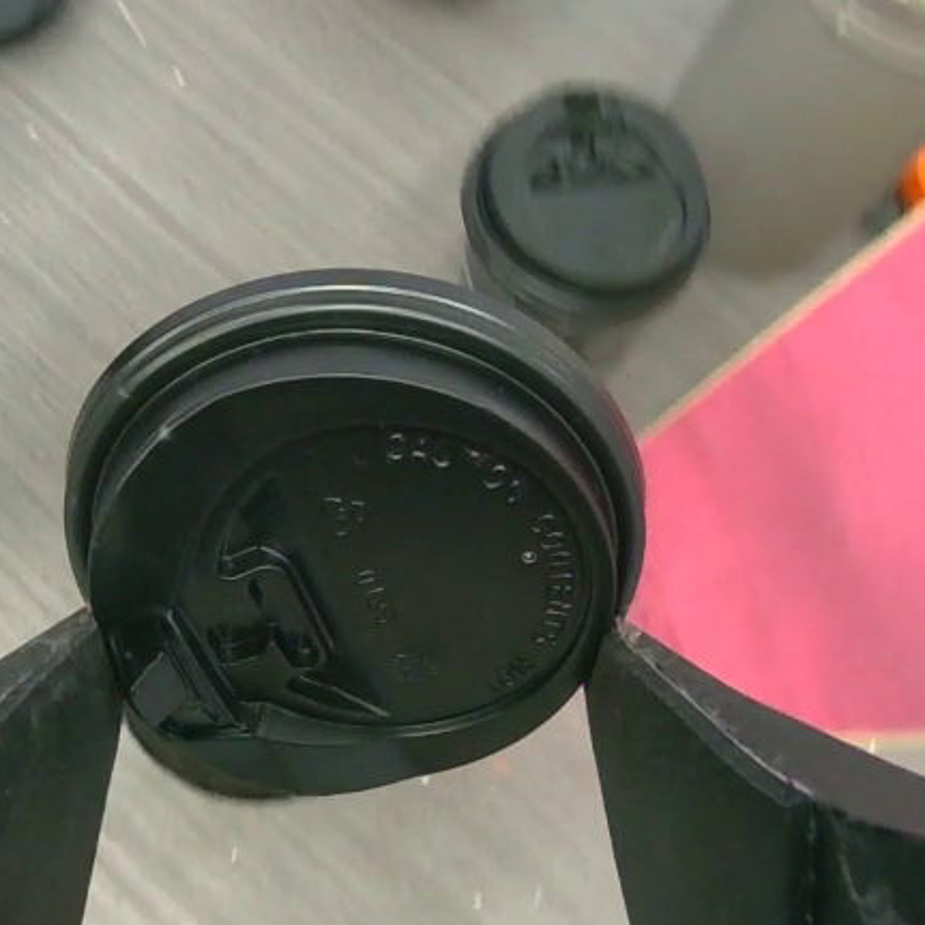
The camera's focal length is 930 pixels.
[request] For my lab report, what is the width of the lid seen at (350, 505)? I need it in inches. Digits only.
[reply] 3
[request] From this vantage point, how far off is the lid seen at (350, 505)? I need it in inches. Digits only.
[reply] 5
